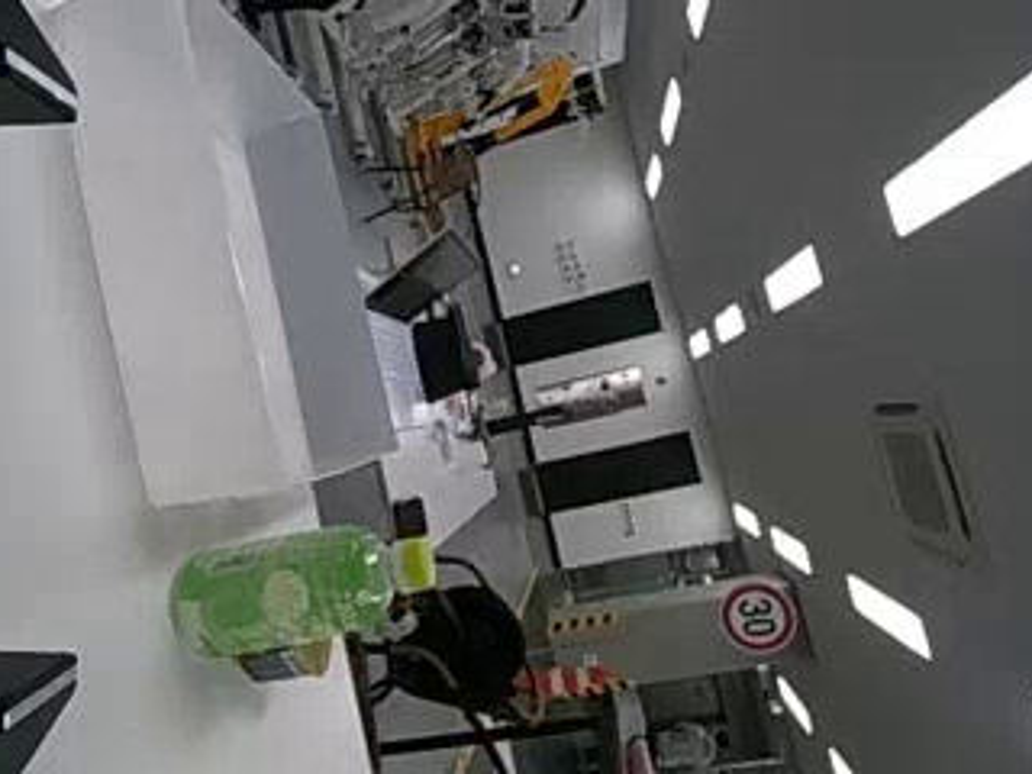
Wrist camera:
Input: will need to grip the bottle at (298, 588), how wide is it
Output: Close to 2.3 in.
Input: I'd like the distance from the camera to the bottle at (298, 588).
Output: The depth is 15.7 in.
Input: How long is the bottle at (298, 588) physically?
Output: Maybe 6.3 in.
